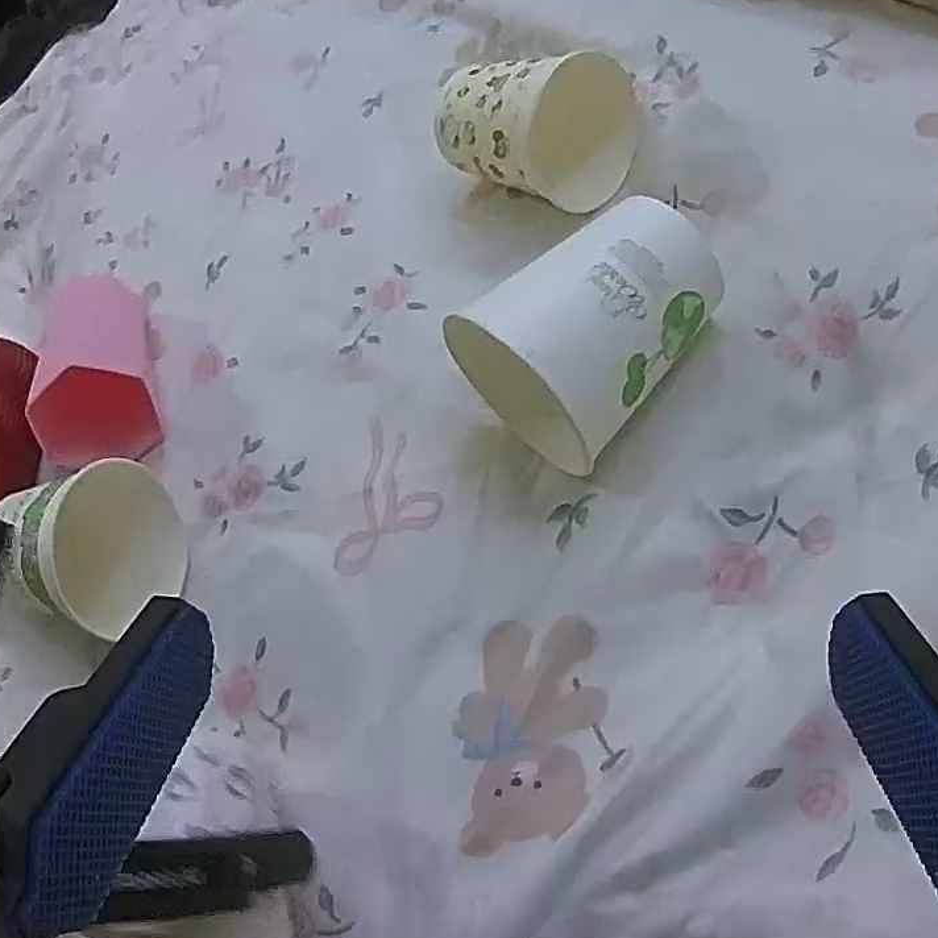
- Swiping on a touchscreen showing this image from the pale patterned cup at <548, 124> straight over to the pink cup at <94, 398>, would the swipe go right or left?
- left
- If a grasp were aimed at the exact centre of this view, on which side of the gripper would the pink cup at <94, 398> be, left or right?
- left
